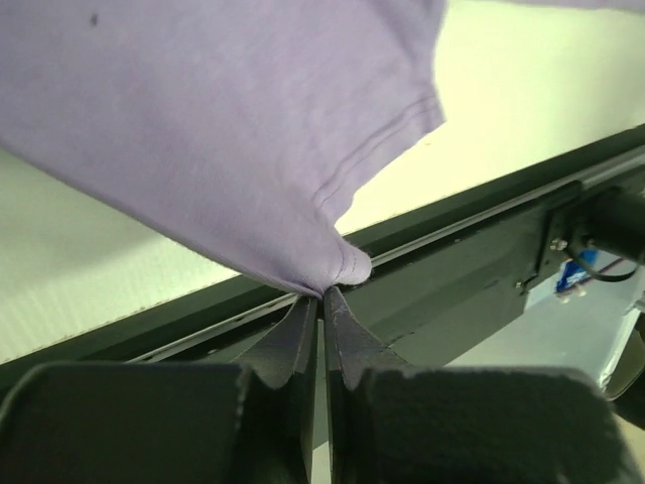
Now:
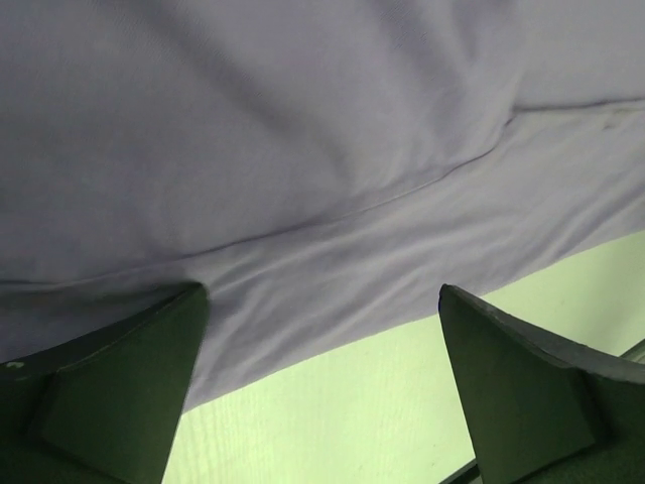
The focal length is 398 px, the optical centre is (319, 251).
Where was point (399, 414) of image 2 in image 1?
out of view
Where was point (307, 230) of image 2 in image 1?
out of view
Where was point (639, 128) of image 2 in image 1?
out of view
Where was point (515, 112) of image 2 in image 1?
out of view
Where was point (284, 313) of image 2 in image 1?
out of view
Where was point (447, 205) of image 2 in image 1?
out of view
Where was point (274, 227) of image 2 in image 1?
out of view
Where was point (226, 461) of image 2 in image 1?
out of view
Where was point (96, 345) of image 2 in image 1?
on the gripper
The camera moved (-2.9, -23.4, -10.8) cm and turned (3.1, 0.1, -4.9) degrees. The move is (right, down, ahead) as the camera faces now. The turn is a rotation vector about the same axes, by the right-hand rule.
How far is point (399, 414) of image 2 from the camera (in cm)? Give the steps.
Match in image 1: out of view, so can't triangulate
Estimated depth ≈ 27.6 cm
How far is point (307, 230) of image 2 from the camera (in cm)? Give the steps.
Match in image 1: out of view, so can't triangulate
Estimated depth ≈ 16.2 cm
